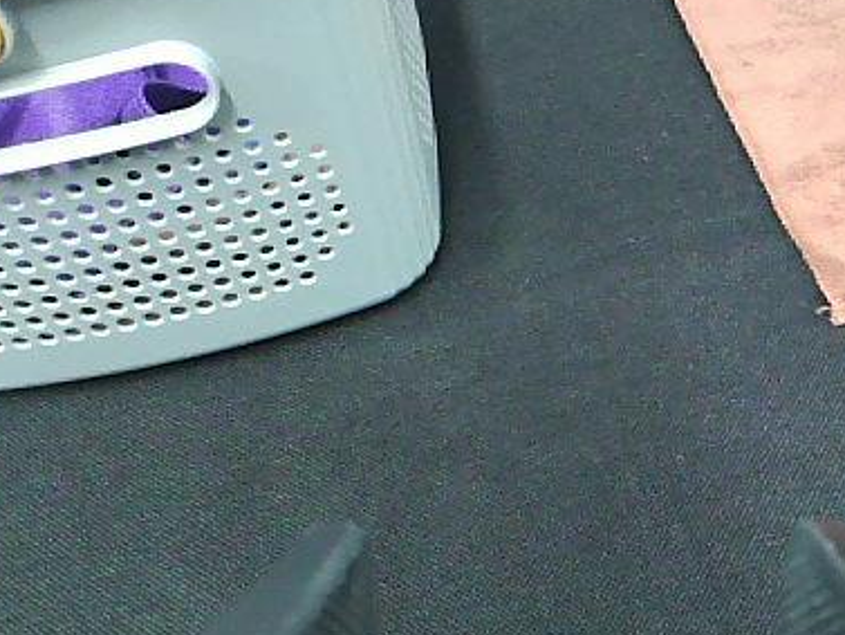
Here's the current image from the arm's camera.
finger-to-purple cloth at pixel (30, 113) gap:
325 millimetres.
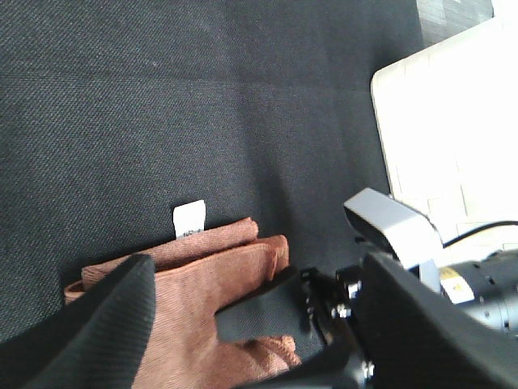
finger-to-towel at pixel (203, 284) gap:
190 millimetres.
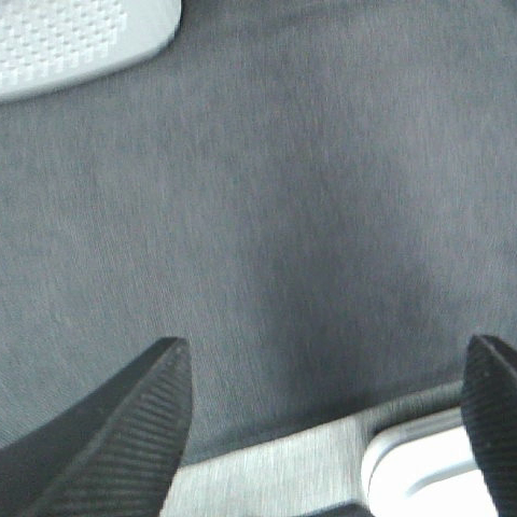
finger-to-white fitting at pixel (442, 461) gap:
240 millimetres.
